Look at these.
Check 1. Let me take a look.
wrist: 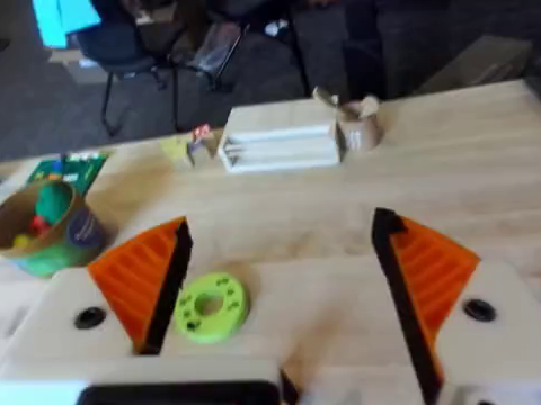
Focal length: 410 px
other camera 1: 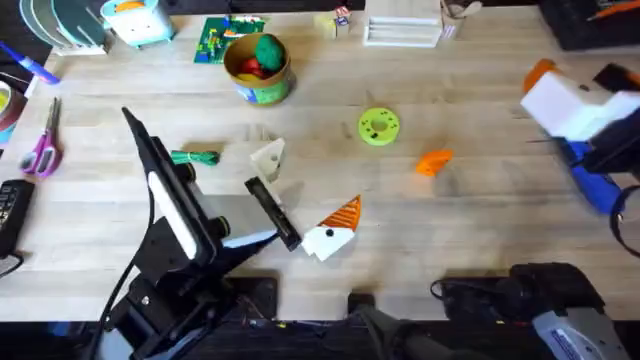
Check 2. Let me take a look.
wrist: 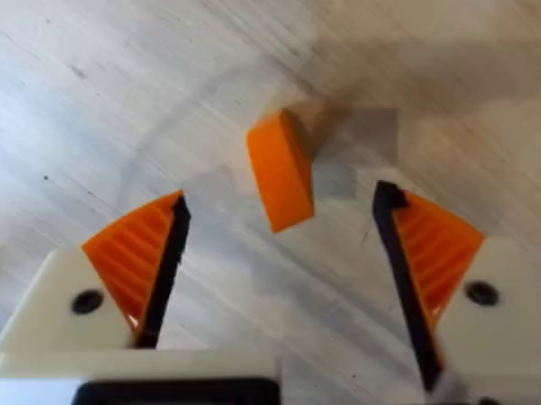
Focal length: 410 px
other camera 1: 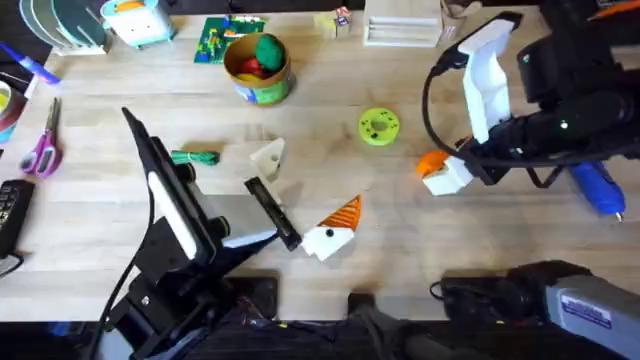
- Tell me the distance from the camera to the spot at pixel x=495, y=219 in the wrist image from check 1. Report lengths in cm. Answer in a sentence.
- The estimated depth of the spot at pixel x=495, y=219 in the wrist image from check 1 from the camera is 49.9 cm.
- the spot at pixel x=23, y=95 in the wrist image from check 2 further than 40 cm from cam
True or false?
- false
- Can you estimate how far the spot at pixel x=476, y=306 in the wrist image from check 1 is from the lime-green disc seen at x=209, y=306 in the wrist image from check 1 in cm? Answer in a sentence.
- Going straight from the lime-green disc seen at x=209, y=306 in the wrist image from check 1 to the spot at pixel x=476, y=306 in the wrist image from check 1 covers 40.4 cm.
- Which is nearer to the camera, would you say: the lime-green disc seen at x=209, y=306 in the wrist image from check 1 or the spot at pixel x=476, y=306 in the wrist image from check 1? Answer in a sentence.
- Of the lime-green disc seen at x=209, y=306 in the wrist image from check 1 and the spot at pixel x=476, y=306 in the wrist image from check 1, nearest the camera position is the spot at pixel x=476, y=306 in the wrist image from check 1.
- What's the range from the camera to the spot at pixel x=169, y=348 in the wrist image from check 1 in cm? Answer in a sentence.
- The spot at pixel x=169, y=348 in the wrist image from check 1 has a depth from the camera of 49.5 cm.
